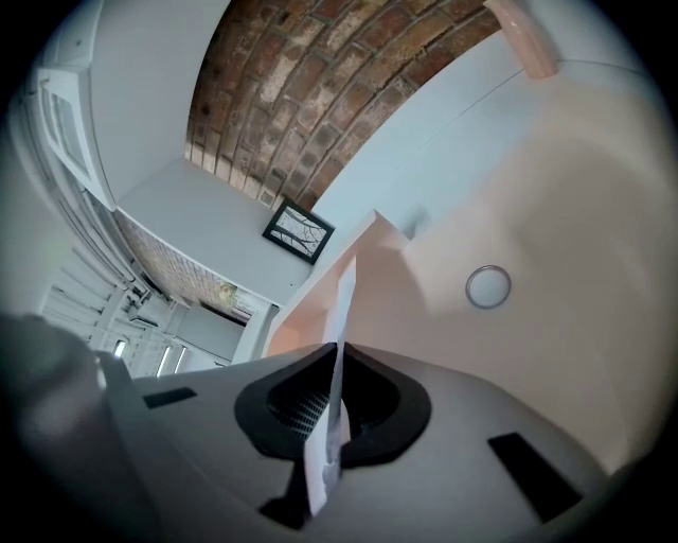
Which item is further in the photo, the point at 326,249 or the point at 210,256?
the point at 326,249

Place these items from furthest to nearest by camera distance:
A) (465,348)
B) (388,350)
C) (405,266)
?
(405,266) > (388,350) > (465,348)

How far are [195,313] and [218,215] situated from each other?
2.213m

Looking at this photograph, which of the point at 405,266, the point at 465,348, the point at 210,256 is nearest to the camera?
the point at 465,348

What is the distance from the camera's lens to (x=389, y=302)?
146 mm

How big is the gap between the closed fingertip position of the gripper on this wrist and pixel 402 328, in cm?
6.0

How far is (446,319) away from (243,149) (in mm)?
567

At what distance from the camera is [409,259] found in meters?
0.151

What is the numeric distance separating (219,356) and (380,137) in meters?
2.498

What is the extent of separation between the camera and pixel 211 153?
35.8 cm

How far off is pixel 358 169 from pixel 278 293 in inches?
12.58

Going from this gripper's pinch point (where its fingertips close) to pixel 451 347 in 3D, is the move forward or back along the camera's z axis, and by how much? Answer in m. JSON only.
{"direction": "back", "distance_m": 0.025}

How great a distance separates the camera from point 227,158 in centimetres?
37.5

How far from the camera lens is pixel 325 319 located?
0.214 meters

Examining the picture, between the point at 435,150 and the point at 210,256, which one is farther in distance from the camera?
the point at 210,256

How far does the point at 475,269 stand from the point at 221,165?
25.34 inches

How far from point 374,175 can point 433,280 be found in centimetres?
27.9

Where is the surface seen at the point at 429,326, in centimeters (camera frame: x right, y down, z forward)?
(6.5, 4.2, 10.2)

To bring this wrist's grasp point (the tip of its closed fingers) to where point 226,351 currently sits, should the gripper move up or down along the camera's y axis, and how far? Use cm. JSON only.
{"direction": "down", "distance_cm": 103.6}

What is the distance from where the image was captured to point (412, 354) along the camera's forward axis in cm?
10.1

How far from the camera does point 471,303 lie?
0.276ft

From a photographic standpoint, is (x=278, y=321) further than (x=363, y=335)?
Yes

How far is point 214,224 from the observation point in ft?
1.010

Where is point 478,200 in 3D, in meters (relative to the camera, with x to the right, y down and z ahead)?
(0.122, -0.058, 0.108)

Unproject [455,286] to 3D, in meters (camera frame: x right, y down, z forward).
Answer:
(0.083, 0.014, 0.100)

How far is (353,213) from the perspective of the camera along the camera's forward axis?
372mm

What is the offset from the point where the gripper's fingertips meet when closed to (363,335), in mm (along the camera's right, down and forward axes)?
(32, 16, 45)
